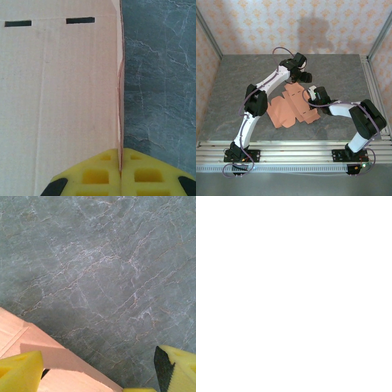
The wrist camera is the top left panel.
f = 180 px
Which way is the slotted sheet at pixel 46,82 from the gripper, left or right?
left
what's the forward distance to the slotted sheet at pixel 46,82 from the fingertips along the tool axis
46 millimeters
